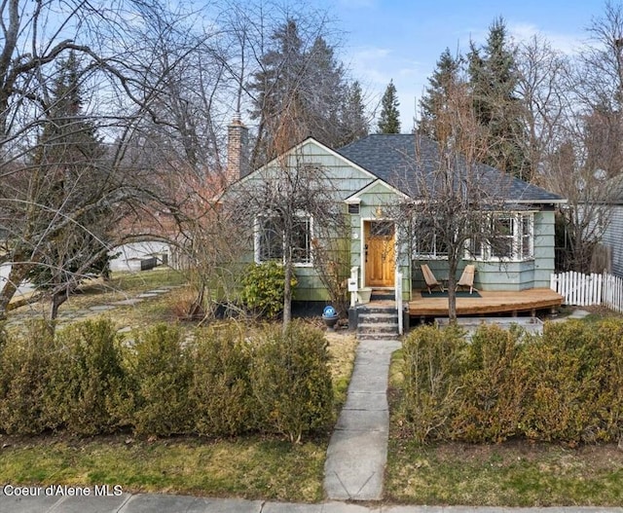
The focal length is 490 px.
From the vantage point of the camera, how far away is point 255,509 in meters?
4.21

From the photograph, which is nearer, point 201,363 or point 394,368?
point 201,363

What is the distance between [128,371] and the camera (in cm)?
564

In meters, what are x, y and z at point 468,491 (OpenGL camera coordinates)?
(1.40, -2.09, -4.39)

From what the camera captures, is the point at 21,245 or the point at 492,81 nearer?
the point at 21,245

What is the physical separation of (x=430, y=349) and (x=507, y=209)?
21.1 feet

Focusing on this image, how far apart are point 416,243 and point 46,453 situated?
791cm

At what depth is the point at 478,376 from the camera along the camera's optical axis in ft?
16.7

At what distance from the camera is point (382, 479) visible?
15.2 feet

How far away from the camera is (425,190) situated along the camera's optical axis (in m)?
9.45

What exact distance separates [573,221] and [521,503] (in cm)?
1505

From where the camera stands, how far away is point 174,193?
5.86 m

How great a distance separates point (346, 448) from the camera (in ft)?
17.2

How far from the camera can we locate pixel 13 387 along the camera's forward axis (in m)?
5.36

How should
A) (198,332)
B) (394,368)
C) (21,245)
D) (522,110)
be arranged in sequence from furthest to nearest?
(522,110)
(394,368)
(198,332)
(21,245)

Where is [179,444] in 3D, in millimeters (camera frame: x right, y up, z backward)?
(-1443, -2055, -5379)

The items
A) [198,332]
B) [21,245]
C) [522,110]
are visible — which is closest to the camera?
[21,245]

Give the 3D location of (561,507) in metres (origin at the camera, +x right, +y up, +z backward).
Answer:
(2.10, -2.11, -4.13)

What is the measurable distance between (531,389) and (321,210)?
647 cm

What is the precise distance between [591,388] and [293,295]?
835 centimetres

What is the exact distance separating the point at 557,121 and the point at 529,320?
17278mm

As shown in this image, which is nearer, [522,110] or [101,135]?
[101,135]

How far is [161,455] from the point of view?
5156mm
